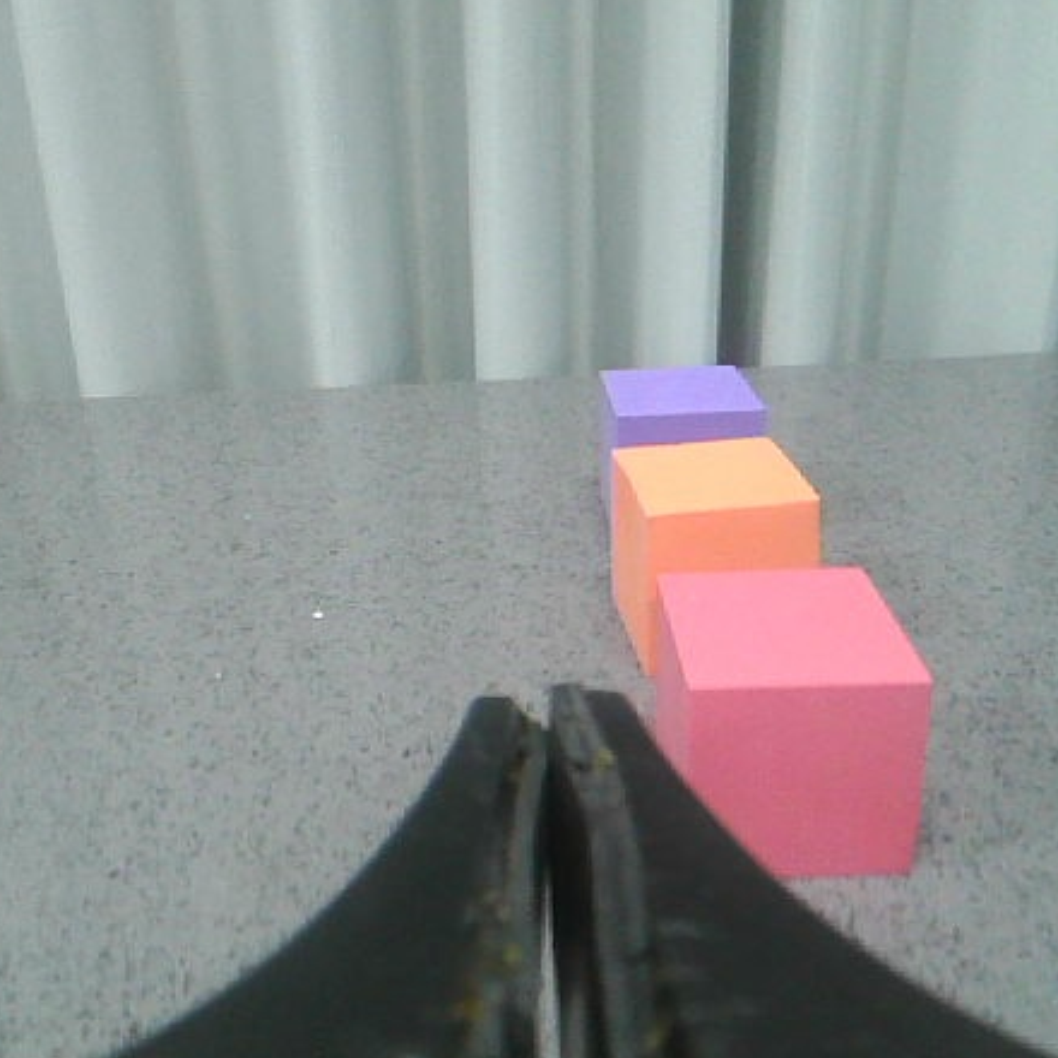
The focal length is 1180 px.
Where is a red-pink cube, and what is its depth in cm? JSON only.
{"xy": [794, 684], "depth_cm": 28.7}
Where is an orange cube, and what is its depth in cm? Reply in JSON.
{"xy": [729, 503], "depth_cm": 38.4}
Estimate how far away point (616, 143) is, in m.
0.685
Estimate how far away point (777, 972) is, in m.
0.070
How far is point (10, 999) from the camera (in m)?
0.282
